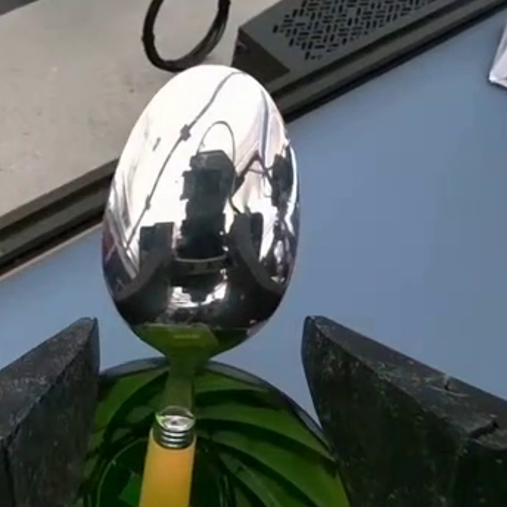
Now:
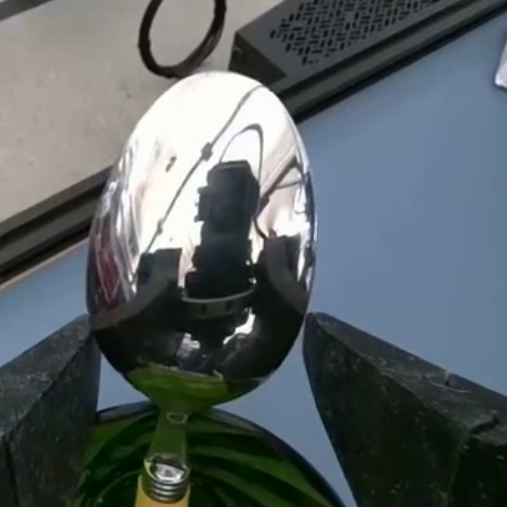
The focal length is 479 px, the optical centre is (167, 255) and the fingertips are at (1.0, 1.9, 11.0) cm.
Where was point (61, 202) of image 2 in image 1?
[68, 192]
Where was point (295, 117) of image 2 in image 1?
[296, 111]
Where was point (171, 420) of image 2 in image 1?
[177, 373]
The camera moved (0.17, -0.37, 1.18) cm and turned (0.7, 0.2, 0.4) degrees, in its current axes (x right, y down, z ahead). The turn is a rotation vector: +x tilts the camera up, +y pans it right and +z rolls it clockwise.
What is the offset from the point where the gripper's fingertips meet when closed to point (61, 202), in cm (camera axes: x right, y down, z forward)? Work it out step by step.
Same point in image 1: (68, 192)
Lens distortion: small
With the camera's turn undone = (68, 192) rotated by (-0.7, -0.2, -0.4) degrees = (66, 199)
Shift in x = 66 − 61 = 5 px, too small to triangulate
Depth ≈ 22.4 cm
Right of the camera = (x − centre x) × depth ÷ focal length = (61 − 167) × 22.4 ÷ 479 = -5.0 cm
Down from the camera = (y − centre y) × depth ÷ focal length = (202 − 255) × 22.4 ÷ 479 = -2.5 cm
From the fingertips = (right, down, depth) − fingertips = (-5.0, -2.5, 22.4) − (1.0, 1.9, 11.0) = (-6.0, -4.4, 11.4) cm
Is that point where the fingertips would close? no
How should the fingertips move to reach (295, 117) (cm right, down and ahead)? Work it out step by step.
Same point in image 1: (296, 111)
Lens distortion: small
With the camera's turn undone = (296, 111) rotated by (-0.7, -0.2, -0.4) degrees = (293, 117)
Shift in x = 293 − 295 = -2 px, too small to triangulate
Depth ≈ 26.8 cm
Right of the camera = (x − centre x) × depth ÷ focal length = (295 − 167) × 26.8 ÷ 479 = 7.2 cm
Down from the camera = (y − centre y) × depth ÷ focal length = (117 − 255) × 26.8 ÷ 479 = -7.7 cm
From the fingertips = (right, down, depth) − fingertips = (7.2, -7.7, 26.8) − (1.0, 1.9, 11.0) = (6.2, -9.6, 15.8) cm
Is that point where the fingertips would close? no
